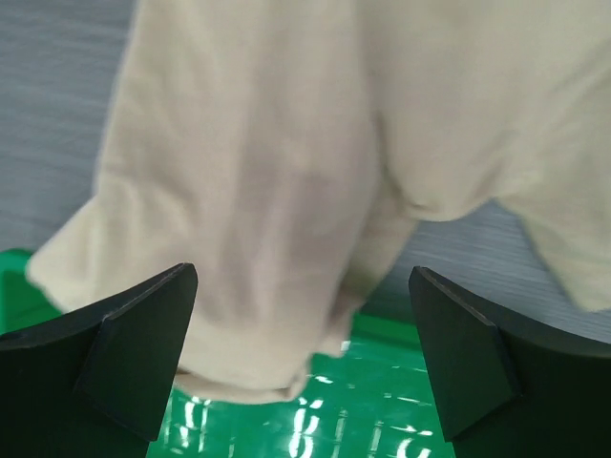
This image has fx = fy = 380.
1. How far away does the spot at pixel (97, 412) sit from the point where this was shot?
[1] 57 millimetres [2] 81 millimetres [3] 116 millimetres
2
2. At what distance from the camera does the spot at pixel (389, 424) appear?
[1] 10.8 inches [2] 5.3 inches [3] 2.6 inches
1
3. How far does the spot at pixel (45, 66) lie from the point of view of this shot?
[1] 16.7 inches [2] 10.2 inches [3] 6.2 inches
2
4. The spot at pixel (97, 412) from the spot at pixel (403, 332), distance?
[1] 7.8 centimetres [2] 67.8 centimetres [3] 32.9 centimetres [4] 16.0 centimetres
4
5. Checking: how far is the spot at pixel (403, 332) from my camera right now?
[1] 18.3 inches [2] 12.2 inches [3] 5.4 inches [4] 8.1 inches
4
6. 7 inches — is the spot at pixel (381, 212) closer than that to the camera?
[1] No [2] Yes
1
